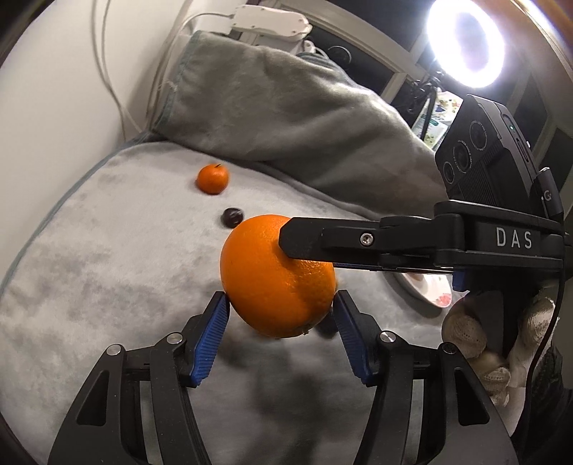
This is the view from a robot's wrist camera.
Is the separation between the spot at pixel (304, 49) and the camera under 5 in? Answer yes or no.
No.
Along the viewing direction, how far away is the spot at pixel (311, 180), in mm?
The spot at pixel (311, 180) lies at roughly 389 mm from the camera.
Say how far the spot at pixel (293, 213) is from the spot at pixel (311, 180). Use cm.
The distance from the spot at pixel (293, 213) to the spot at pixel (311, 180) is 11.1 cm.
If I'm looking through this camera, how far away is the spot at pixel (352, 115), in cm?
Measured from the camera, the spot at pixel (352, 115) is 29.1 cm away.
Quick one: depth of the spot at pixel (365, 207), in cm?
The camera is separated from the spot at pixel (365, 207) by 41.8 cm.
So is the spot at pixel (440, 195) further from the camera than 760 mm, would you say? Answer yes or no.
No.
